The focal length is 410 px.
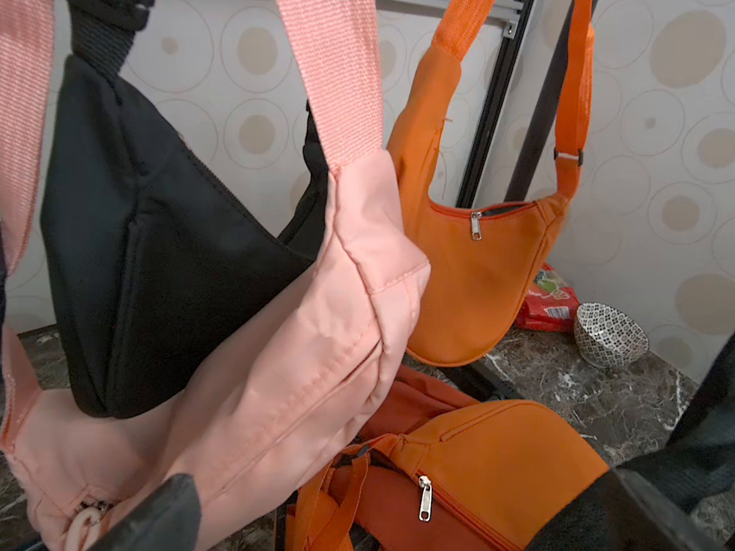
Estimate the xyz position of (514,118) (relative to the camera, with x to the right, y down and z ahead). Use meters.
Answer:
(0.337, -0.334, 0.888)

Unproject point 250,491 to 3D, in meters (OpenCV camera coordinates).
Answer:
(-0.051, 0.090, 0.187)

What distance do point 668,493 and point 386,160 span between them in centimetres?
16.6

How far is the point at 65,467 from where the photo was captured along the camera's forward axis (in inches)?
9.03

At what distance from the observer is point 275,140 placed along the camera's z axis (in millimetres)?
656

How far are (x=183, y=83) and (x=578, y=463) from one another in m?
0.640

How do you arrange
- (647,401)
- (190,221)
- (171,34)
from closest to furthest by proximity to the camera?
(190,221), (171,34), (647,401)

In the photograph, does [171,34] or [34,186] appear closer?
[34,186]

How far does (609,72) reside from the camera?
2.323 feet

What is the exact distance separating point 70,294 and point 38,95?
7.8cm

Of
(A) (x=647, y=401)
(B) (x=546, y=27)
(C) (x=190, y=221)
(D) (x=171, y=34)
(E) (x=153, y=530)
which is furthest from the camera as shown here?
(B) (x=546, y=27)

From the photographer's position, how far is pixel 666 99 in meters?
0.649

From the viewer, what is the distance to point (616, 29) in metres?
0.682

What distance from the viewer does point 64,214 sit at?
175 mm

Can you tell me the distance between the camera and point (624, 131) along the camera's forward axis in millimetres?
712

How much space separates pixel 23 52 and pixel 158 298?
10.1cm

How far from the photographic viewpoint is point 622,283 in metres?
0.783

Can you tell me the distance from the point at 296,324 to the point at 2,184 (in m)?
0.120

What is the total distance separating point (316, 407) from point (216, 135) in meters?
0.521

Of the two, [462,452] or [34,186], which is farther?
[462,452]

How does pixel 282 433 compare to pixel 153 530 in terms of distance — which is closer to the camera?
pixel 153 530

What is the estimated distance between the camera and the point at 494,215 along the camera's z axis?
0.439 m

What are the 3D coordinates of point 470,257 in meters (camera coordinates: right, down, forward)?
(0.108, -0.017, 0.412)
